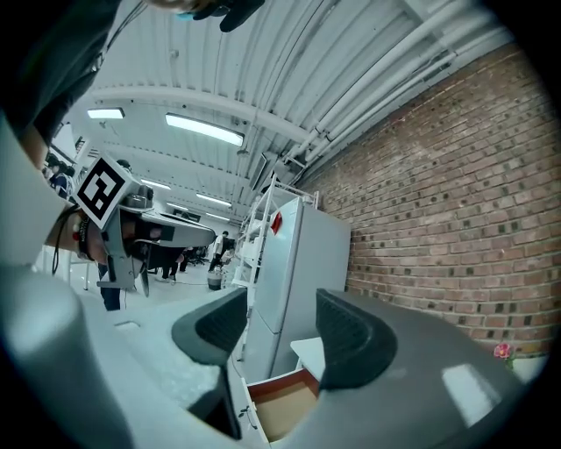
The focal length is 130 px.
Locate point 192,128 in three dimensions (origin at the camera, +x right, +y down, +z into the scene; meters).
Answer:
(-1.210, -1.335, 1.413)

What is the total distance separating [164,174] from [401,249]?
5707mm

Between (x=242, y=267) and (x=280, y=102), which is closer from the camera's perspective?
(x=280, y=102)

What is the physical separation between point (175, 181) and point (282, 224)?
4859 millimetres

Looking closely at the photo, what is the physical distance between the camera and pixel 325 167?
1.74m

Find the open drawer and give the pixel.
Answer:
(281, 404)

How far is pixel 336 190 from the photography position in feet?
4.67

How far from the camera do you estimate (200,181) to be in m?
3.73

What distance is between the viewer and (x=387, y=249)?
75.6cm

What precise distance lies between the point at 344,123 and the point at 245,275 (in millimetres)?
2455

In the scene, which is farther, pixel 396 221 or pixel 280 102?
pixel 280 102

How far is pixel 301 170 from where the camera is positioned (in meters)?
2.01

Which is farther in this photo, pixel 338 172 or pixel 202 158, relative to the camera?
pixel 202 158

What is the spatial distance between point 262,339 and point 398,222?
121.9 cm

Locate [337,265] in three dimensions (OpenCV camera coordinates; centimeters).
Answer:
(42.0, 29.8, 90.9)

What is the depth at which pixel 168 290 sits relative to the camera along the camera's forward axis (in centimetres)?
198.9

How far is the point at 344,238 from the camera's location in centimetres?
98.0

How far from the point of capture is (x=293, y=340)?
686 mm
